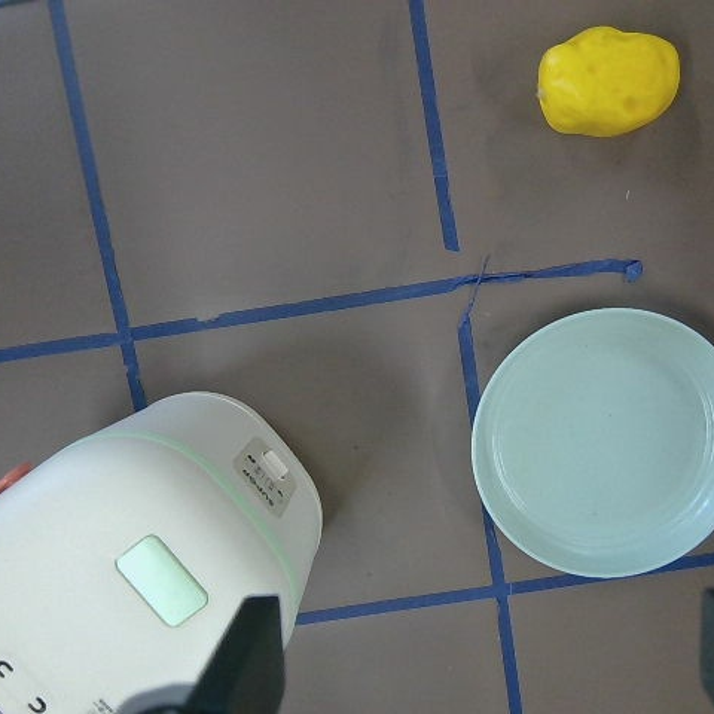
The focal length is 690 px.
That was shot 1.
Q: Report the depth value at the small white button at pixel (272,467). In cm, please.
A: 43cm
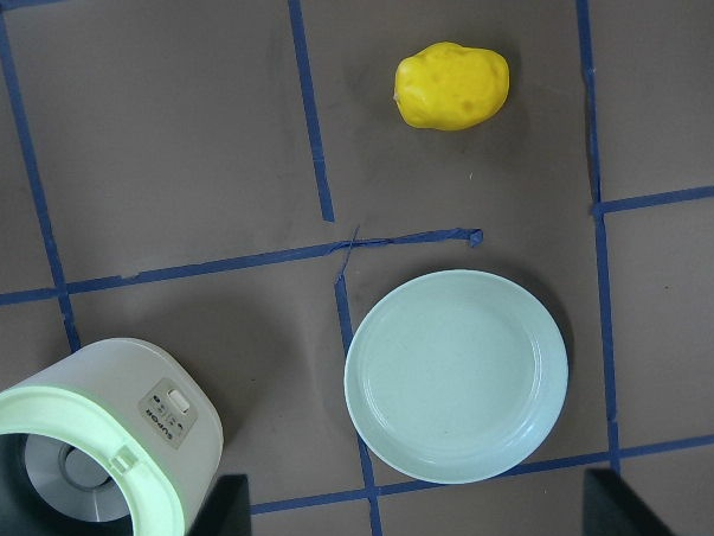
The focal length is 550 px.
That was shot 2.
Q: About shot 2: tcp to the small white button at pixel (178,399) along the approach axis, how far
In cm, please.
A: 26cm
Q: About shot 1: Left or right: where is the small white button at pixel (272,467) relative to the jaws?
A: left
